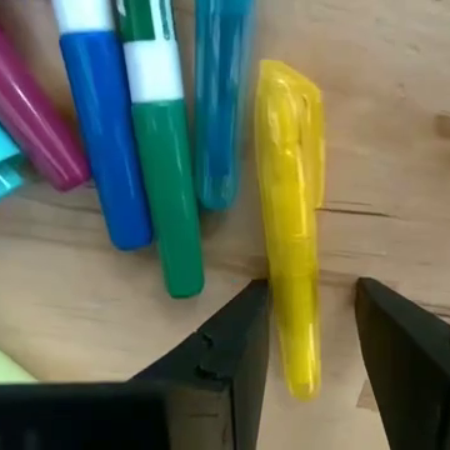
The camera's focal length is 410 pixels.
[INFO] fingertip-to-yellow marker displacement (meters): left 0.01, up 0.02, back 0.01
